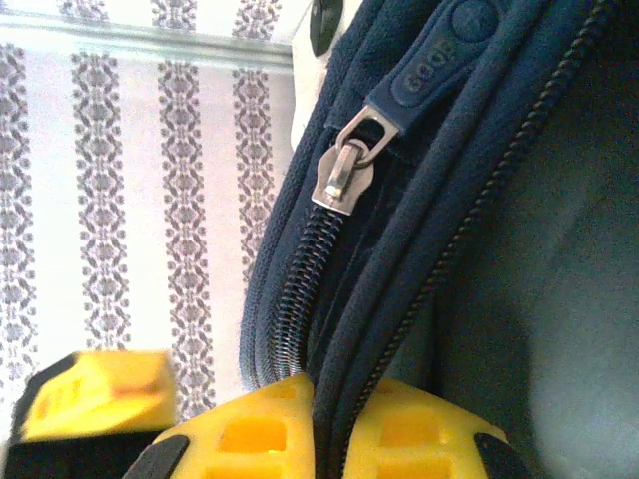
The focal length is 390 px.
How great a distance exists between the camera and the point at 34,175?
630 millimetres

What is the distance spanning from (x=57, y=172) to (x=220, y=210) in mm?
269

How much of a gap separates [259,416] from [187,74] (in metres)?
0.771

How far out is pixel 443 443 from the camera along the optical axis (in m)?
0.061

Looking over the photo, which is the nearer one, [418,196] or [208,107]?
[418,196]

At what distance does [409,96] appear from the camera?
77mm

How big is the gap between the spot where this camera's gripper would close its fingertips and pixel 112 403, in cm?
7.9

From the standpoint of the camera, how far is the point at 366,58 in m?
0.085

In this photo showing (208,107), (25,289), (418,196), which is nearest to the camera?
(418,196)

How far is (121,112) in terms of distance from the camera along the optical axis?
2.227 ft

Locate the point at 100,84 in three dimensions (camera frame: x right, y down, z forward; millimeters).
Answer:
(-377, -274, 668)

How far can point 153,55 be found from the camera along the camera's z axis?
695 millimetres

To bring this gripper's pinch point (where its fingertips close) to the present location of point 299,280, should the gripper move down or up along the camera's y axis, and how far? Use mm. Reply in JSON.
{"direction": "up", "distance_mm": 27}

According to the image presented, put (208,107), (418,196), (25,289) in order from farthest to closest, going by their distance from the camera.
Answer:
(208,107) → (25,289) → (418,196)

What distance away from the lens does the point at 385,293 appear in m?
0.070

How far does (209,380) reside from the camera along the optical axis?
711 millimetres

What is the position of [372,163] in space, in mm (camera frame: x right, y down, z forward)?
(11, -17, 82)

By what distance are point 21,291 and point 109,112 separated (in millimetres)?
328

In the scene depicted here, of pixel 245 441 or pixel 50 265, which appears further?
pixel 50 265

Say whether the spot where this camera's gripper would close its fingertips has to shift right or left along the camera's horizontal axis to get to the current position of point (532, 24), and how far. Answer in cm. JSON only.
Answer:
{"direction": "right", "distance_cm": 3.4}

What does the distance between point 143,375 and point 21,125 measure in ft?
2.258

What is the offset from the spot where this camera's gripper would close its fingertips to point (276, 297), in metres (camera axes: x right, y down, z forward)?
(-0.011, -0.022, 0.001)

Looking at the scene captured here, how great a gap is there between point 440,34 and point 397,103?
0.015 m

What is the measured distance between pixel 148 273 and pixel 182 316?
0.096m

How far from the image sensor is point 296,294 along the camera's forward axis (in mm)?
92

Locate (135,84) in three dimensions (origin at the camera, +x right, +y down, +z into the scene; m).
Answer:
(-0.326, -0.282, 0.688)

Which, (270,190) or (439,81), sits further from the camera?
(270,190)
